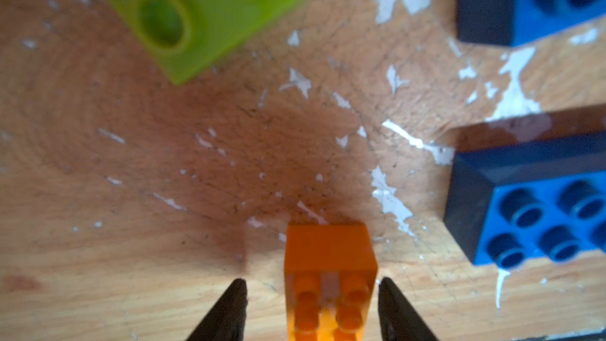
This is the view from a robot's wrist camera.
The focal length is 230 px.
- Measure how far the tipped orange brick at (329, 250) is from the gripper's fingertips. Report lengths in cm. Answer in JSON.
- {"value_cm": 2.6}
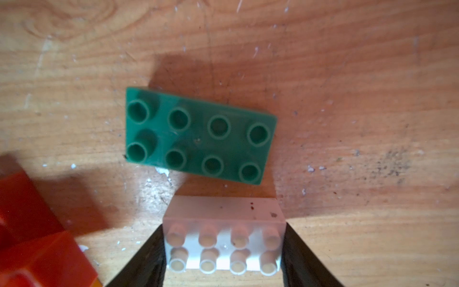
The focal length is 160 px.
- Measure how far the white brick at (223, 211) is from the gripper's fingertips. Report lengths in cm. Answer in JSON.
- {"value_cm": 1.6}
